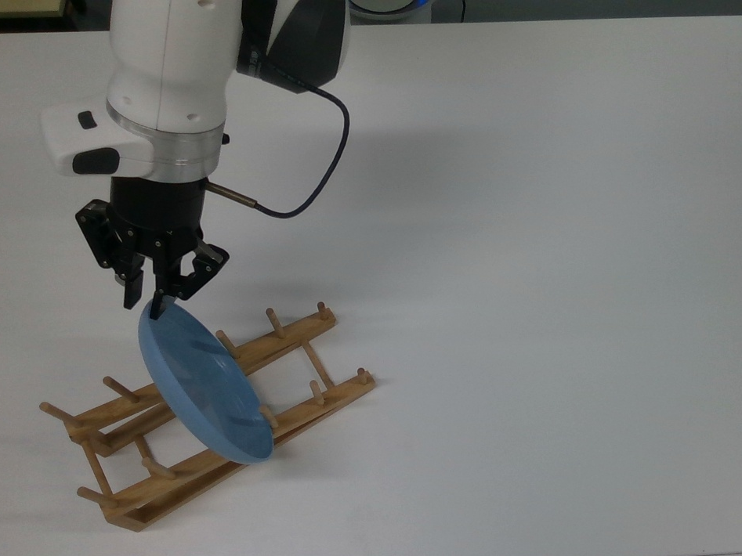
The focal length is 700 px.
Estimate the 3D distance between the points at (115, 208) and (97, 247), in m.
0.08
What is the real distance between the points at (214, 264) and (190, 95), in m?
0.17
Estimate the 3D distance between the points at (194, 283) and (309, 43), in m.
0.24
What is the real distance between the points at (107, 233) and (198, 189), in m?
0.12
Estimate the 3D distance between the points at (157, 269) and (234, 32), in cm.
23.8
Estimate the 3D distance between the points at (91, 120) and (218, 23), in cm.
12.9
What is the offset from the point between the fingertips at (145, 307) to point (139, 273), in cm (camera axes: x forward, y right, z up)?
-1.8, 0.2, 3.3
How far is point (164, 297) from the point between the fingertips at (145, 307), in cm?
3.8
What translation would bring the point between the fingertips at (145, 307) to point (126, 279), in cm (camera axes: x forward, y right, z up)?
-3.5, -0.3, 2.8
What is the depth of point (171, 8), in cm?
45.9
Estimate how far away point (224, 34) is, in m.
0.49
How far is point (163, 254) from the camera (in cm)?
61.5
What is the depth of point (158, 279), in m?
0.64
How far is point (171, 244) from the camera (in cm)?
61.7
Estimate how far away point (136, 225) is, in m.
0.58
